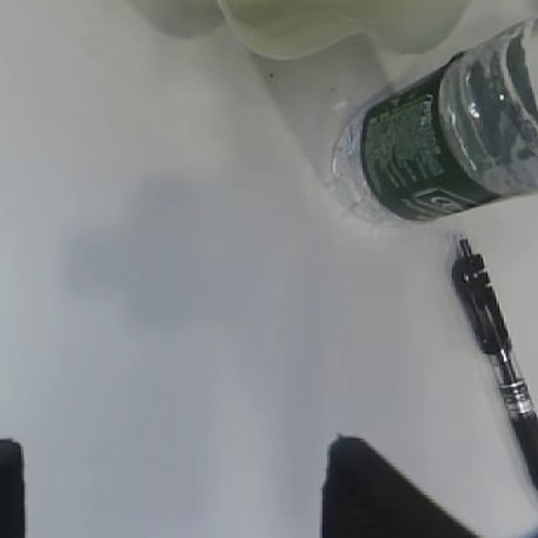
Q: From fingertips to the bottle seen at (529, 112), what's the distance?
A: The straight-line distance between the gripper tips and the bottle seen at (529, 112) is 19.8 centimetres.
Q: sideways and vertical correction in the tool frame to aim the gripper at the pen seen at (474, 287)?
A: The sideways and vertical offset from the gripper's axis to the pen seen at (474, 287) is 15.0 centimetres right and 5.1 centimetres down.
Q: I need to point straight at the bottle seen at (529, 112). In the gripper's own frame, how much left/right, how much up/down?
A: The alignment correction needed for the bottle seen at (529, 112) in the gripper's frame is 11.9 centimetres right and 4.3 centimetres up.
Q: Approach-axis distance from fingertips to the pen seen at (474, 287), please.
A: For the fingertips to be even with the pen seen at (474, 287), the arm must advance 23.9 centimetres.
